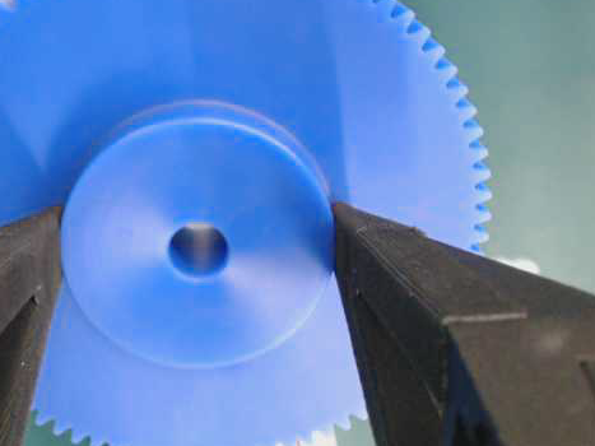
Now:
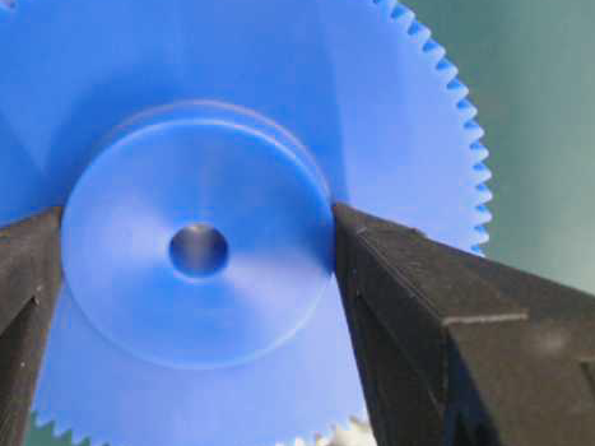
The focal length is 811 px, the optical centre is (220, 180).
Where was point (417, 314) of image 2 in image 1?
on the gripper
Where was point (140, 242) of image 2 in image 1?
moved
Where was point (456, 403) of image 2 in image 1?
on the gripper
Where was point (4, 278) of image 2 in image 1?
on the gripper
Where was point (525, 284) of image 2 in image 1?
on the gripper
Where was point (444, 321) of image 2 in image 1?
on the gripper
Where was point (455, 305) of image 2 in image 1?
on the gripper
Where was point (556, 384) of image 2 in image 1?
on the gripper
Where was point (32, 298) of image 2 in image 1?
on the gripper
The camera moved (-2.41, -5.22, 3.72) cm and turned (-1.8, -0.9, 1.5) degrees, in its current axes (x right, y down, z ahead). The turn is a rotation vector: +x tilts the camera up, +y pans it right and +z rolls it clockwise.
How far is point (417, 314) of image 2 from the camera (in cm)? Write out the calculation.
Same point in image 1: it moves with the camera, so can't triangulate
Depth ≈ 10.6 cm
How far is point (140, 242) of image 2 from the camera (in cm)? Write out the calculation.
Same point in image 1: it moved, so can't triangulate
Depth ≈ 14.7 cm
